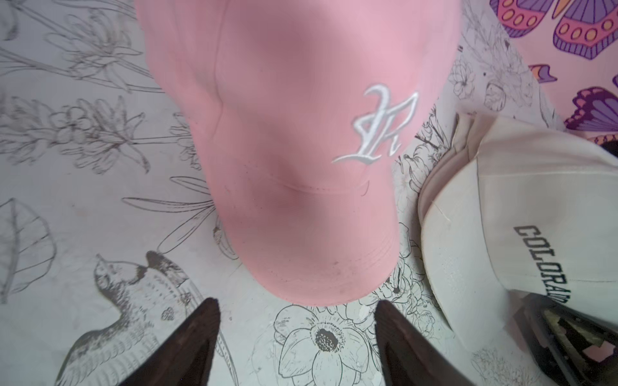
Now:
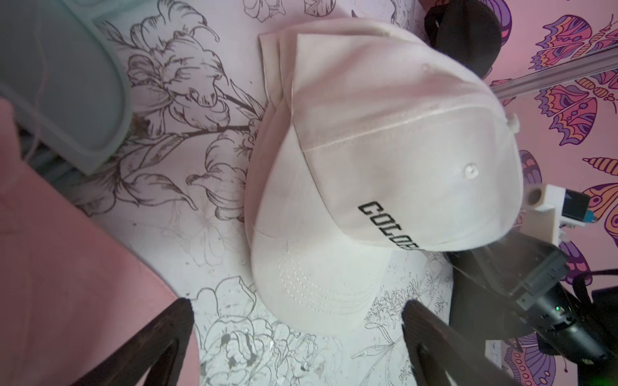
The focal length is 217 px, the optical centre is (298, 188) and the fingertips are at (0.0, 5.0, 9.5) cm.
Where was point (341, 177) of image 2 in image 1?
[508, 201]
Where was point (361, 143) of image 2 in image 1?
[536, 178]
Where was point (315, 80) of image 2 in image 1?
[503, 139]
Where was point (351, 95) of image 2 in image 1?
[535, 151]
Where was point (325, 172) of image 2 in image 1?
[492, 195]
